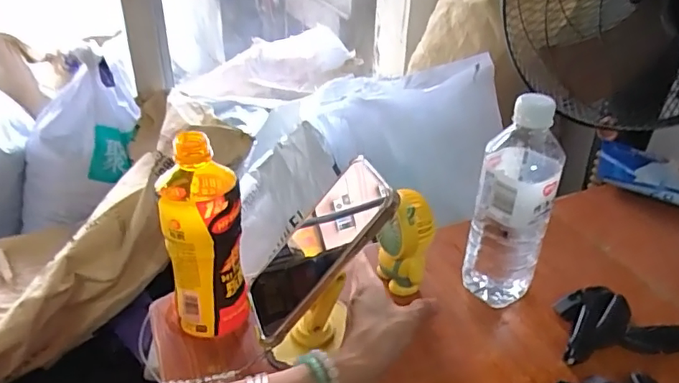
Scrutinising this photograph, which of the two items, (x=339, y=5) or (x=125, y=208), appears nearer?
(x=125, y=208)

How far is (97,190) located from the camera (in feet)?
3.593

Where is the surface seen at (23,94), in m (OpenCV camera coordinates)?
(-0.814, -0.249, 1.354)

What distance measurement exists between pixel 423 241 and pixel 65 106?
2.928ft

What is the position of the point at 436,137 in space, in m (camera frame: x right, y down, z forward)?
(0.198, -0.111, 1.086)

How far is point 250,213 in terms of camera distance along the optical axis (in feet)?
2.297

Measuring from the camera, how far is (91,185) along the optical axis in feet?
3.578

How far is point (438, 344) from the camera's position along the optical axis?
494 millimetres

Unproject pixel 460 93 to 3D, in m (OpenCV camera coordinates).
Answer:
(0.245, -0.198, 1.071)

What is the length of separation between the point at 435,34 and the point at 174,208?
926 millimetres

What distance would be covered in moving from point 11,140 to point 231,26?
55.6 centimetres

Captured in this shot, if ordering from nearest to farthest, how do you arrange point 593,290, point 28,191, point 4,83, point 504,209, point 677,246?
point 504,209 < point 593,290 < point 677,246 < point 28,191 < point 4,83

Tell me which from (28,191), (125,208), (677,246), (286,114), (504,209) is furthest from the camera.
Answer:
(28,191)

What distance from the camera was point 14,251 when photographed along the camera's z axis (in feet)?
3.240

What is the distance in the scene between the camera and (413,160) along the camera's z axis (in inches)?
42.98

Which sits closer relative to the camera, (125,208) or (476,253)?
(476,253)

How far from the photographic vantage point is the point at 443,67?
3.675 ft

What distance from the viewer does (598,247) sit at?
0.624 m

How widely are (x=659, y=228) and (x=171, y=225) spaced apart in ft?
1.937

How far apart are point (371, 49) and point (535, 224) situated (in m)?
1.352

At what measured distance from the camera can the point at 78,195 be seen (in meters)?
1.105

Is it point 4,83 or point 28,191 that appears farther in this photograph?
point 4,83

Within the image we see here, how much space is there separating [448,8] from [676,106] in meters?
0.548
